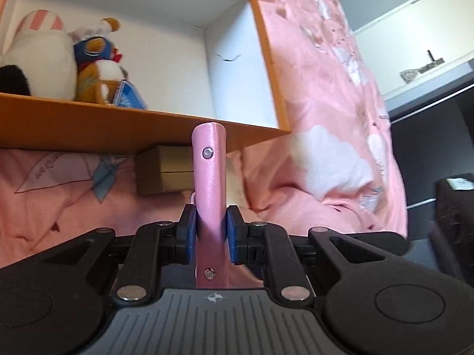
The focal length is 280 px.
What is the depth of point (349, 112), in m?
0.471
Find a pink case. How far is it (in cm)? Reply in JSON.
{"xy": [208, 136], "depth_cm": 15.0}
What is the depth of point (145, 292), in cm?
5.8
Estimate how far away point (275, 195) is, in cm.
39.8
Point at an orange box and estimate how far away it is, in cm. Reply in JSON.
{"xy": [191, 38], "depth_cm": 40.8}
